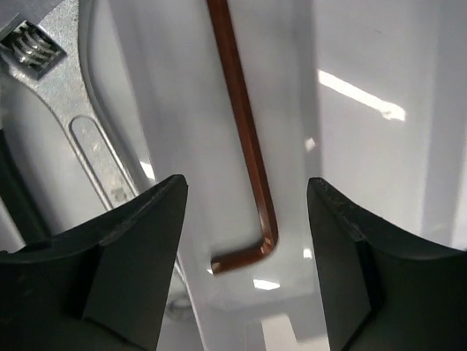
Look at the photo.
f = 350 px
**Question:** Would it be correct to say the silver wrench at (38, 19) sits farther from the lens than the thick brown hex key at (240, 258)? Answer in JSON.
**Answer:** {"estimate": "no"}

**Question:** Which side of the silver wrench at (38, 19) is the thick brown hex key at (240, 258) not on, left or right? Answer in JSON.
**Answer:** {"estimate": "left"}

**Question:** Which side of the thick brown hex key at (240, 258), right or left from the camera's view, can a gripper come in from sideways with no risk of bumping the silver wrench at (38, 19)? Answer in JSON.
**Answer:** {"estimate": "right"}

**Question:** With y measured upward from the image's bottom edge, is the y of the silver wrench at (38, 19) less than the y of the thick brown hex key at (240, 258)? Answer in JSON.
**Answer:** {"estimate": "no"}

